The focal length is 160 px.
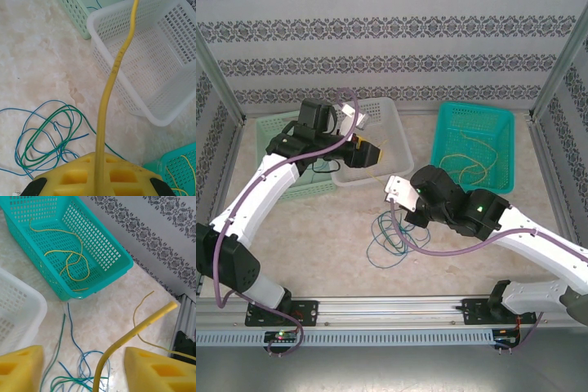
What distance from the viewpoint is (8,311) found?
0.33 m

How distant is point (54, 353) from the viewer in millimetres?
358

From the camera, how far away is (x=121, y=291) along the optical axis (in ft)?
1.84

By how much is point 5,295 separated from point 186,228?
2.051 feet

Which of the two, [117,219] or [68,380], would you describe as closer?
[68,380]

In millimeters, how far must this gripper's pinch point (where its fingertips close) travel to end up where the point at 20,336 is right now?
218

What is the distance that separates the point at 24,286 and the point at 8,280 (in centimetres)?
3.2

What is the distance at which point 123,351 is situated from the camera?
450 millimetres

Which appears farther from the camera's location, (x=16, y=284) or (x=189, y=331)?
(x=189, y=331)

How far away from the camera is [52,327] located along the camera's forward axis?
0.38 metres

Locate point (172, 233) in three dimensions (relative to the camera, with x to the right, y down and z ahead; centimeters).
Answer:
(27.7, -22.8, 62.9)

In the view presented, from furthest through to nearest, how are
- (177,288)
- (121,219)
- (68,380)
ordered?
(177,288) → (121,219) → (68,380)

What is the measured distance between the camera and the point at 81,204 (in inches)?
20.18

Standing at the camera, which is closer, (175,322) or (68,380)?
(68,380)

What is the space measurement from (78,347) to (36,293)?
0.17m

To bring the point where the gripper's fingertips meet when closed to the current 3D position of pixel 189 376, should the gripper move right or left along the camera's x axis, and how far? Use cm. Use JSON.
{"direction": "right", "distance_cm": 4.3}

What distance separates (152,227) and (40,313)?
1.865 feet

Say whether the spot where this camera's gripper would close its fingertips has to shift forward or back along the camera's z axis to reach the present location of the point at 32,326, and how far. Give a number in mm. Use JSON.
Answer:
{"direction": "forward", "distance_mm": 169}

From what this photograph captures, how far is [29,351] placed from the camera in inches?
3.12

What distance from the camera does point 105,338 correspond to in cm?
44.1

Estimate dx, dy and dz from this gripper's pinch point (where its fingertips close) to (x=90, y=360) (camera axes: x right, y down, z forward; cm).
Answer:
(-1.1, 12.8, 29.8)

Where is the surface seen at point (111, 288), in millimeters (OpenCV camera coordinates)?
(45, -20, 548)

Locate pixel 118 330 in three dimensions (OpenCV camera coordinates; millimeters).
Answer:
(58, 107, 475)

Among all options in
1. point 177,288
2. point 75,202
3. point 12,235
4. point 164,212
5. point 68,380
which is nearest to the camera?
point 68,380

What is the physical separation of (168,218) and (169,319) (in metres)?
0.37

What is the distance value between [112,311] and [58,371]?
0.769 ft

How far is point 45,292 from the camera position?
42.0cm
